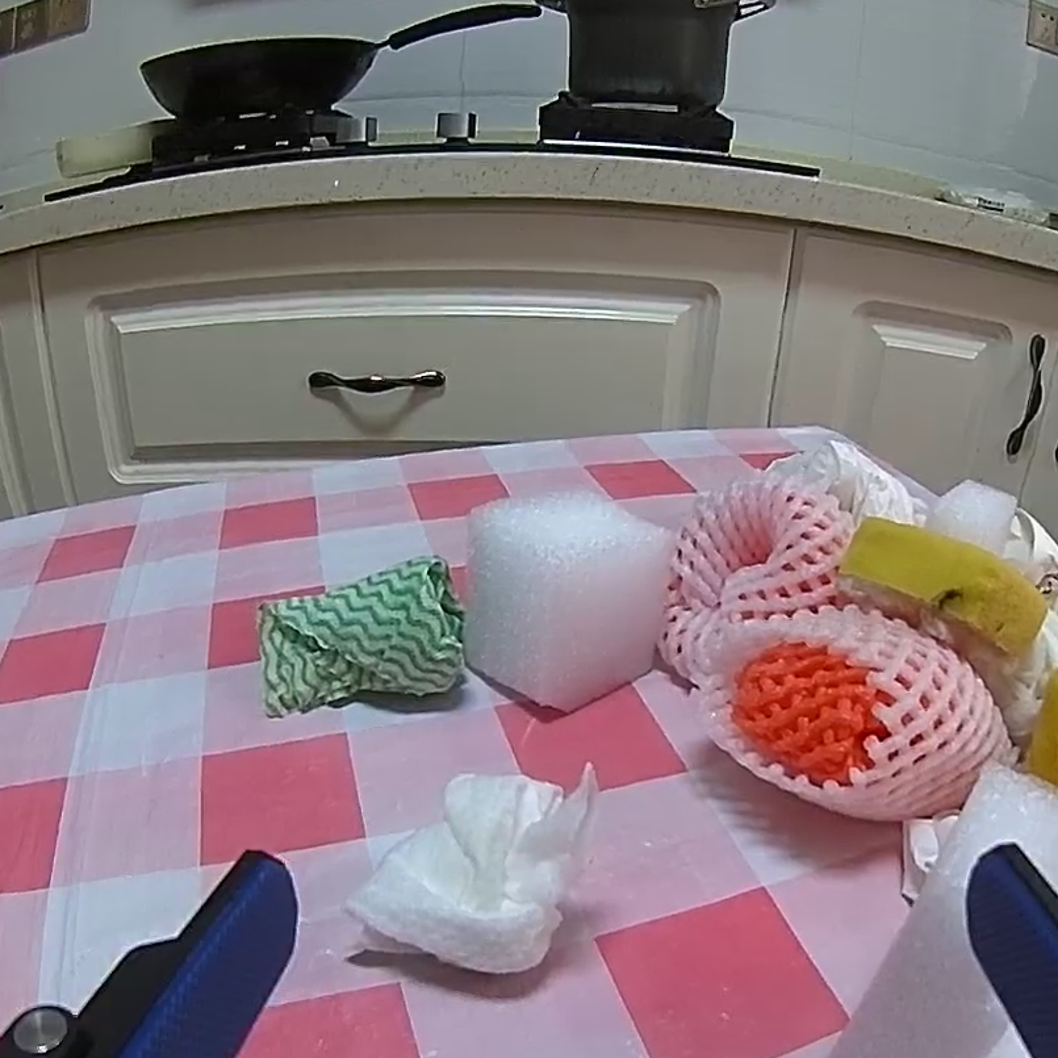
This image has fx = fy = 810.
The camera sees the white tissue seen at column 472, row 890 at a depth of 19 centimetres.
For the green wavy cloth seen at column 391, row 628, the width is 4 centimetres.
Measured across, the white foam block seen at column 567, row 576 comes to 7 centimetres.
